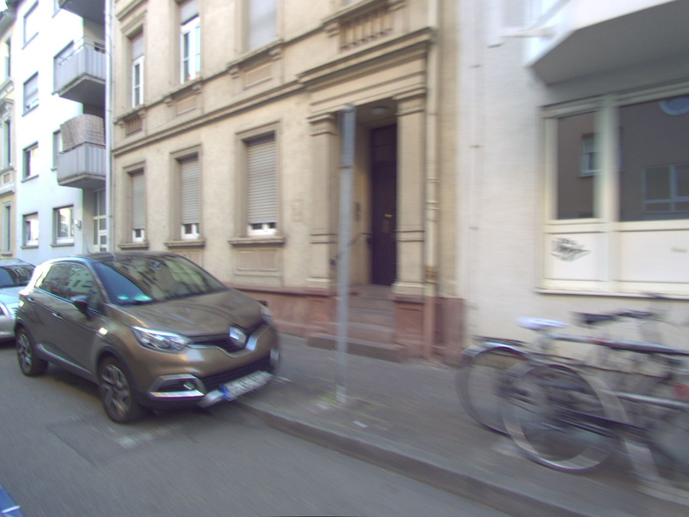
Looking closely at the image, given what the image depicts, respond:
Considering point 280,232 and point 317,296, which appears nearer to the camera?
point 317,296

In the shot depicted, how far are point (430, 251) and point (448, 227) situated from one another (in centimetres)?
39

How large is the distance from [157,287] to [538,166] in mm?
5042

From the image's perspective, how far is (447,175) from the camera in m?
5.78

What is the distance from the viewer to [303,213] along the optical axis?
7379 millimetres

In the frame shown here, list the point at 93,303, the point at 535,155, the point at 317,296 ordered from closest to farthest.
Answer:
the point at 93,303, the point at 535,155, the point at 317,296

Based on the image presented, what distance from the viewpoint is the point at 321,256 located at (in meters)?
7.03

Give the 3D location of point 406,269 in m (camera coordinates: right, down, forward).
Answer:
(0.86, 0.15, 6.10)

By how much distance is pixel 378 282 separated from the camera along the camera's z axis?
776cm

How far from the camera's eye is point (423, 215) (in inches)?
234

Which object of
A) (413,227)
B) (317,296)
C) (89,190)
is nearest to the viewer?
(413,227)

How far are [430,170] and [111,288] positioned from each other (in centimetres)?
414

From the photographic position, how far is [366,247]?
7710 millimetres

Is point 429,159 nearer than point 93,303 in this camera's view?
No

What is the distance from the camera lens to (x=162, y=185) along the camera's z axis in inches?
401

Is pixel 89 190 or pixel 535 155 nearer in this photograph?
pixel 535 155

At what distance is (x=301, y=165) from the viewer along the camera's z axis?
7399 mm

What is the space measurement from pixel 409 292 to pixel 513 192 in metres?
1.79

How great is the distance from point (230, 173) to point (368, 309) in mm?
4008

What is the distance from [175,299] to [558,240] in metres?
4.31

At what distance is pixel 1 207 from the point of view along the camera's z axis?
19.1m

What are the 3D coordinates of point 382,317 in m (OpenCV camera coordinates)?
(0.57, 0.86, 6.51)

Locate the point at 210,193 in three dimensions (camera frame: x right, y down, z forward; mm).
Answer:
(-2849, -1348, 8971)
